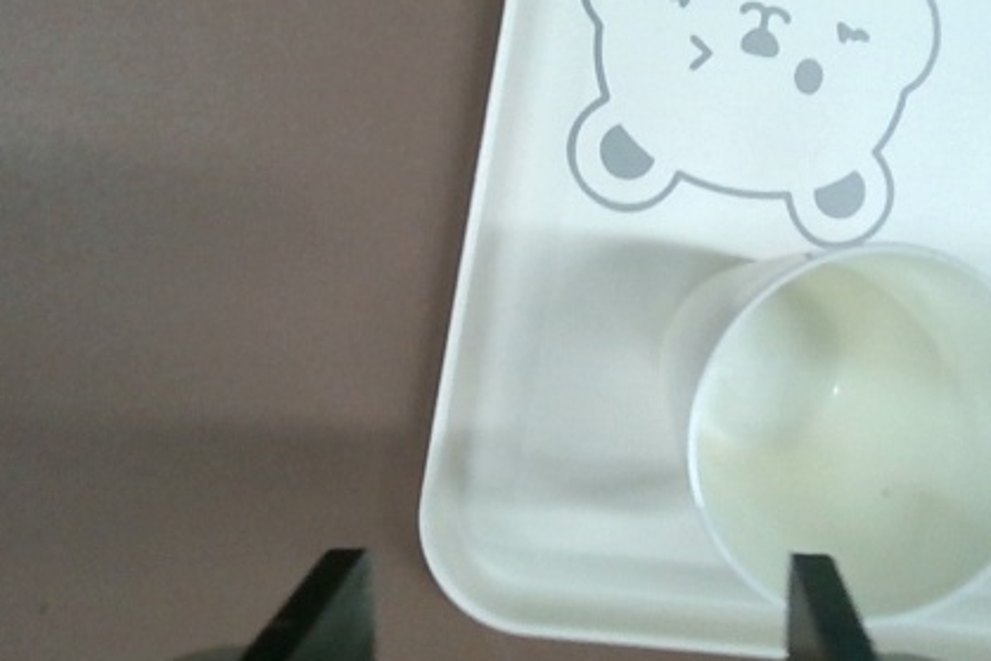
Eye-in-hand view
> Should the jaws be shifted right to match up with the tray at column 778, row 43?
yep
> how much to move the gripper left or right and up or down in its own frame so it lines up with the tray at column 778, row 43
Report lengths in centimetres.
right: 4.9 cm, up: 11.7 cm
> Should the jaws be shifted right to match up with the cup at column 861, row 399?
yep
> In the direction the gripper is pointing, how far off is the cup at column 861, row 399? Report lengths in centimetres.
10.3 cm
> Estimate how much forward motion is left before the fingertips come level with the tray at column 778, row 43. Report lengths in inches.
3.9 in
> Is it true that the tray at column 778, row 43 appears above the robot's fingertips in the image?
yep
